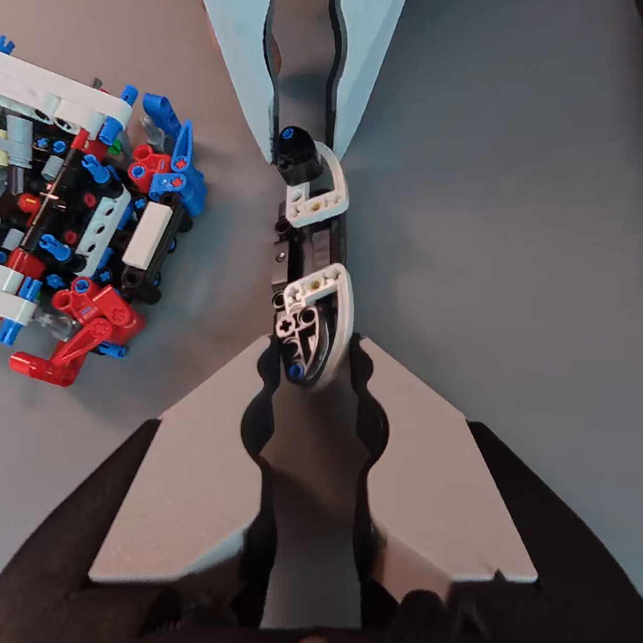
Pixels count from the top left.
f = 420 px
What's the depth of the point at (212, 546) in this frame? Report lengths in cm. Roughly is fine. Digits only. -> 6
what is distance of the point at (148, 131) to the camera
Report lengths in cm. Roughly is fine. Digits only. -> 16
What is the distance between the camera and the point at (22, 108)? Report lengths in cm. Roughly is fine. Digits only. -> 16
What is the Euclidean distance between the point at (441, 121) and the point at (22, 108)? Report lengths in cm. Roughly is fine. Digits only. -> 16
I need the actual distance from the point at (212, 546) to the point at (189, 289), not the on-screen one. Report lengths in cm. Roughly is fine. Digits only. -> 13
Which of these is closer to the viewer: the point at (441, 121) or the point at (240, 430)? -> point at (240, 430)
